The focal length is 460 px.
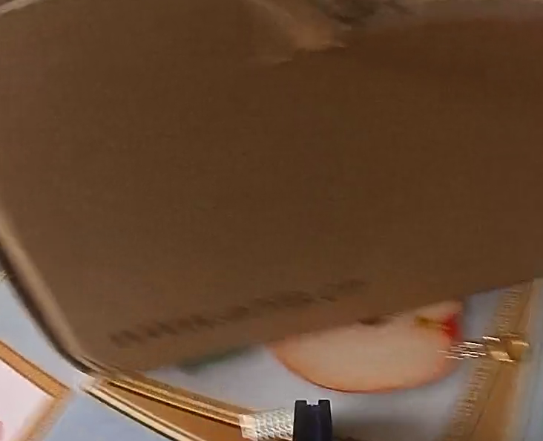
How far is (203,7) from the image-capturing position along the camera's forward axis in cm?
7.2

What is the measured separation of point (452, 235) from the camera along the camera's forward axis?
129 millimetres

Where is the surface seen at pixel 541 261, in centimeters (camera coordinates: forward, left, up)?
(15.4, -10.4, -1.2)

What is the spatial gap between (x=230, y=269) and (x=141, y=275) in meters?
0.023

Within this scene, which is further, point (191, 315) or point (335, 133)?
point (191, 315)

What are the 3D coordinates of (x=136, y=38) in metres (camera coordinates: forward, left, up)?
(0.073, 0.024, 0.032)

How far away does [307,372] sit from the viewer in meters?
0.137

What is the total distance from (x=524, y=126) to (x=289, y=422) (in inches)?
4.20

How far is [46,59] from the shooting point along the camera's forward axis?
0.071m

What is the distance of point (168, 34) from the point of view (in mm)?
74

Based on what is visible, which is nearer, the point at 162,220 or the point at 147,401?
the point at 162,220

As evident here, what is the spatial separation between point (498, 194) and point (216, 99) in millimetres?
86

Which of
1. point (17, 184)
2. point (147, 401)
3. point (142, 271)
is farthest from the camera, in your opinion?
point (147, 401)

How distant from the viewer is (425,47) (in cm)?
8.5

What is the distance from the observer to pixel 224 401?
13.0 centimetres

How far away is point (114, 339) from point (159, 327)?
15 millimetres

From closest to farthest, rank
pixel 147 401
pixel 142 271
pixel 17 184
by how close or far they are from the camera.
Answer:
pixel 17 184 → pixel 142 271 → pixel 147 401

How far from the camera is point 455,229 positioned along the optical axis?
128 mm

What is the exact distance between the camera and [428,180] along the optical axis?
4.40 inches

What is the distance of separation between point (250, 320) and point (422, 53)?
8.8 cm

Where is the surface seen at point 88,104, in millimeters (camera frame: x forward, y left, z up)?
(79, 34, 23)

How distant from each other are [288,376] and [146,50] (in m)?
0.104
